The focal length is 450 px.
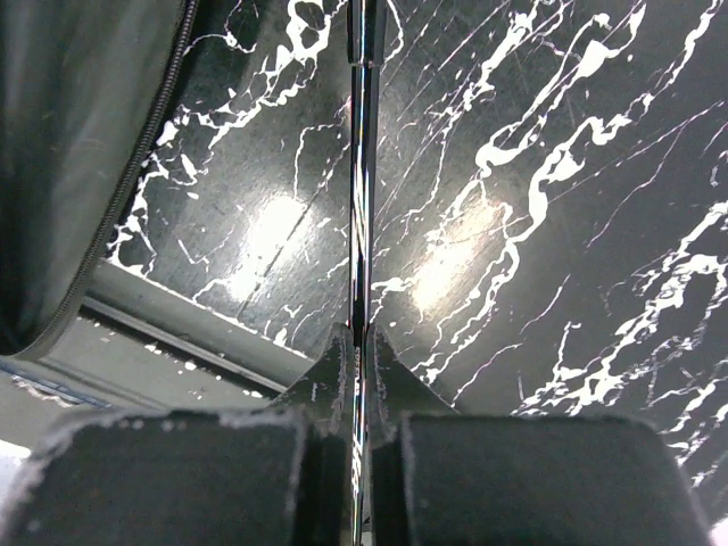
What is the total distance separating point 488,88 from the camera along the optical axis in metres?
0.25

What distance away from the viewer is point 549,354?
0.34 m

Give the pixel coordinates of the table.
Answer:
[455,205]

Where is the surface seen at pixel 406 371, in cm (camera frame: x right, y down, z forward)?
(0.9, 2.1, 10.1)

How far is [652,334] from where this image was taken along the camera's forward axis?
33.9 centimetres

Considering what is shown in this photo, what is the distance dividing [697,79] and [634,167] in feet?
0.19

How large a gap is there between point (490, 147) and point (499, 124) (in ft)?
0.04

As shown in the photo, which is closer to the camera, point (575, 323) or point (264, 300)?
point (264, 300)

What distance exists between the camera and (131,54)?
22.5cm

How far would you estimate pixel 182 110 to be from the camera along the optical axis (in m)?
0.24

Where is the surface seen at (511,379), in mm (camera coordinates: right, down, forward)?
(110, 78, 342)

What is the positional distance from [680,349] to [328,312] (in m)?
0.28

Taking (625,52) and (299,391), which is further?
(625,52)

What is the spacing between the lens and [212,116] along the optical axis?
0.24 metres

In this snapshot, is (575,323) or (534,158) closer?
(534,158)

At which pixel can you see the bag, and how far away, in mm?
[80, 148], 241 mm

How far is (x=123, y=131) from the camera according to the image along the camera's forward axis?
23.9cm

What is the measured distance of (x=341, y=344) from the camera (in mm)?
122

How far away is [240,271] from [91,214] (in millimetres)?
89
